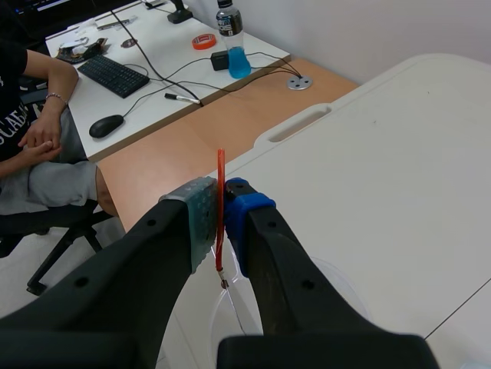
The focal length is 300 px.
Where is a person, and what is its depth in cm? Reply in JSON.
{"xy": [38, 147], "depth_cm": 93.8}
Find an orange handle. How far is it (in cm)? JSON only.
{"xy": [220, 201], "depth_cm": 12.6}
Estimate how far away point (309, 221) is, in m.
0.315
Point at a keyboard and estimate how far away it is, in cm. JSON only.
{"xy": [116, 74], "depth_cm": 106.5}
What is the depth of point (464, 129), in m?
0.360
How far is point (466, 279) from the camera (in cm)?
25.3
